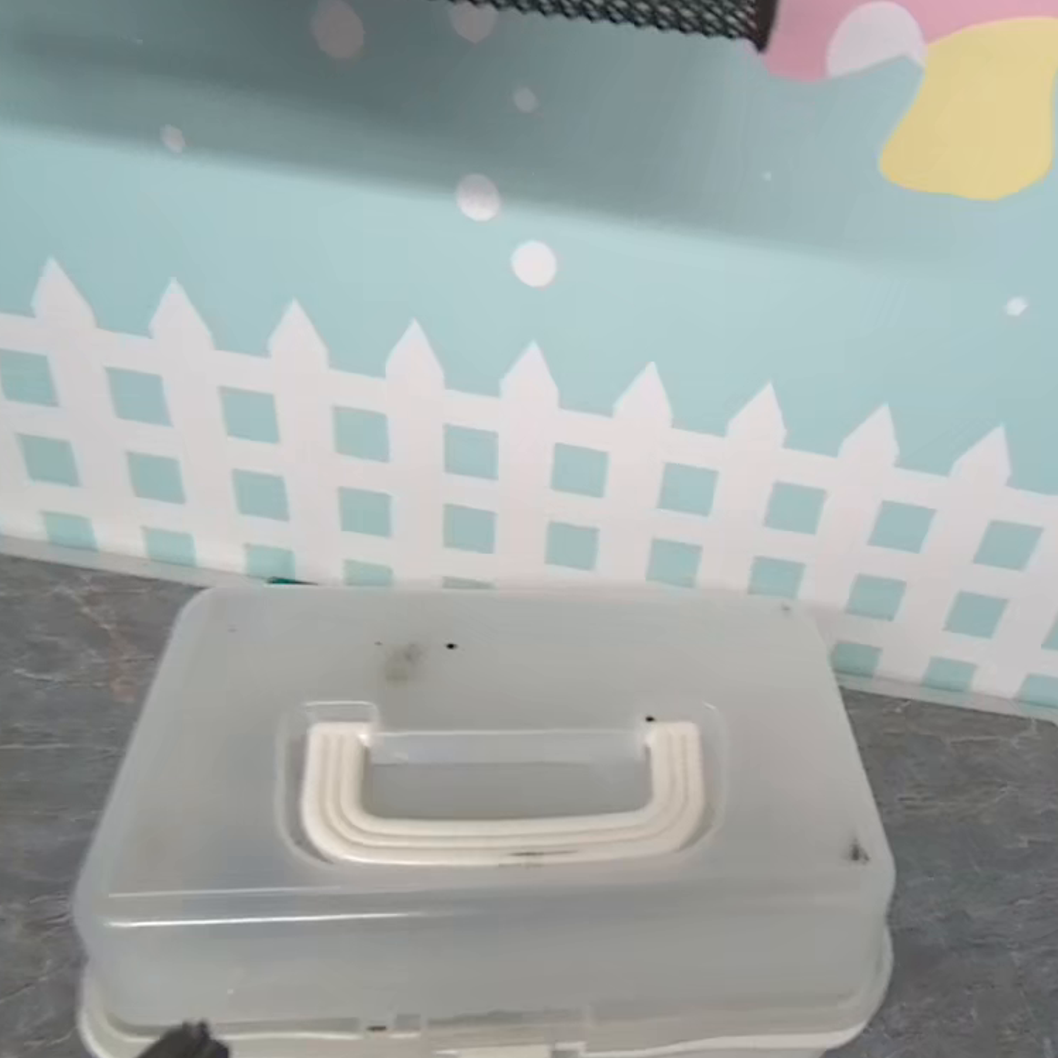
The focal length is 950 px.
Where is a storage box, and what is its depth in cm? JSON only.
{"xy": [486, 855], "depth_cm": 30.5}
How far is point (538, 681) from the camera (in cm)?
35.8
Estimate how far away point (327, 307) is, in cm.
49.0
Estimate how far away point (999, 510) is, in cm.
53.9
